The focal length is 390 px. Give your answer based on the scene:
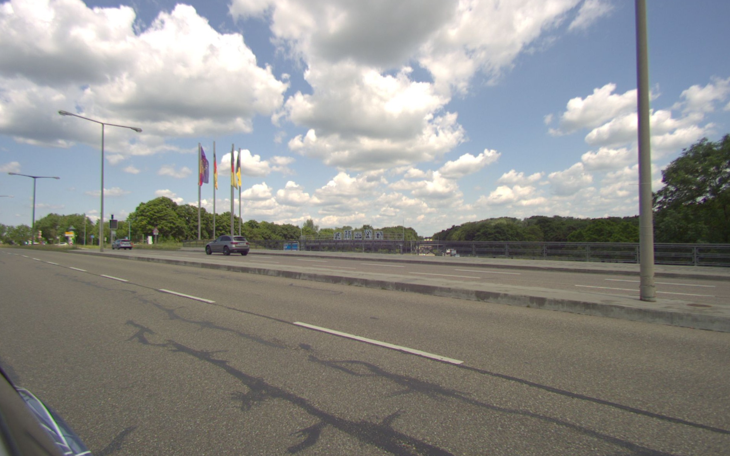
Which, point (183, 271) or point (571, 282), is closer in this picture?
point (571, 282)

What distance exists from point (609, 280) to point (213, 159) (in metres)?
72.3

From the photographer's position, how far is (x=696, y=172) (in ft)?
66.0

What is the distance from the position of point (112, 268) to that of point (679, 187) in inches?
1122

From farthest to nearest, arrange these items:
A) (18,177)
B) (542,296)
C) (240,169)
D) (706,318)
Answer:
(240,169), (18,177), (542,296), (706,318)

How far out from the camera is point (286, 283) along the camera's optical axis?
1090 cm

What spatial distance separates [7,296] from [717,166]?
91.5ft

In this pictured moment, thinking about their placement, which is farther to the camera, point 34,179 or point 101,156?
point 34,179

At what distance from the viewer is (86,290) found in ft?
34.9

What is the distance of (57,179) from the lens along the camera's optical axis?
55.7 meters

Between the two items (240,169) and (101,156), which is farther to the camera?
(240,169)

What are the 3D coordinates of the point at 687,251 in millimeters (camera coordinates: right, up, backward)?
(16122, -1127, -19596)

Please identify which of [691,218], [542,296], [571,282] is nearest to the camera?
[542,296]

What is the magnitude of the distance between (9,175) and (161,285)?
59762mm

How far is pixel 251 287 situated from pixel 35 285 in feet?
24.0

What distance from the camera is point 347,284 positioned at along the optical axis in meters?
10.4

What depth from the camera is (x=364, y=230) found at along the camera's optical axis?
6366 cm

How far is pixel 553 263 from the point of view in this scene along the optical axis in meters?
20.8

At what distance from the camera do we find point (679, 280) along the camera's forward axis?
547 inches

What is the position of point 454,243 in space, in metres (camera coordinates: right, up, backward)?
(6.19, -1.02, -26.83)

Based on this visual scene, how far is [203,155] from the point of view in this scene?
73.7m

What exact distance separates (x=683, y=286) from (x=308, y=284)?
11.1 metres

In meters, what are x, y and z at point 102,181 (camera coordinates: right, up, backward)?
(-20.87, 3.58, -30.30)
